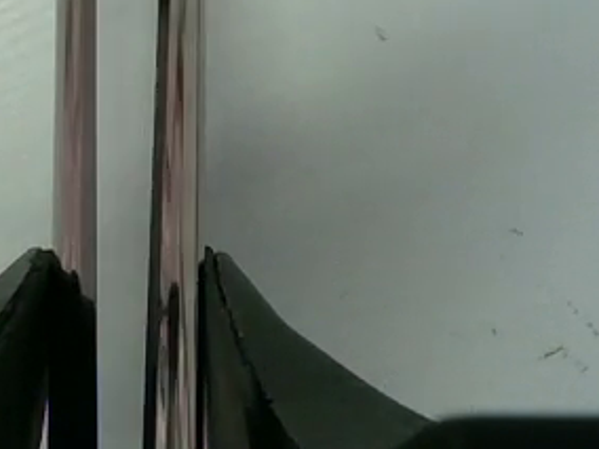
If I'm looking through this camera, how far away is point x=549, y=410? Answer in a sentence. Point x=549, y=410 has a depth from the camera of 24.8 centimeters.
Point x=397, y=235 — depth? Answer in a sentence. The depth at point x=397, y=235 is 22.6 centimeters.
Does point x=332, y=378 lie farther from the camera than point x=528, y=363? Return a boolean. false
Give the depth of point x=505, y=165 relative to the camera. Answer in a sentence. The picture puts point x=505, y=165 at a depth of 22.9 centimeters.
Please estimate how far point x=528, y=363 lies from point x=330, y=294. Answer in a sentence. A string stretched from point x=528, y=363 to point x=330, y=294 would measure 6.1 centimeters.
Looking at this photo, what's the depth of point x=330, y=294? Answer in a sentence. Point x=330, y=294 has a depth from the camera of 22.5 centimeters.
